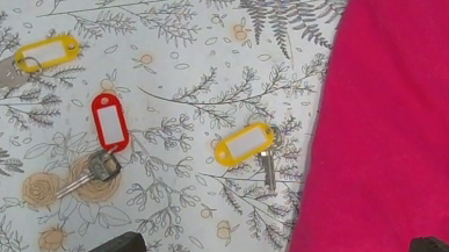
Reading the photo as a north-up map, which of the red tag @ 114,136 or the yellow tag @ 49,52 would you reach first when walking in from its northern edge? -> The yellow tag
To push the red tag @ 114,136 off the nearer of the photo's left and right edges, which side of it do I poke, right or left? -> Right
Seen through the front of a slide of this image, which side holds the red tag @ 114,136, left or right? -> Left
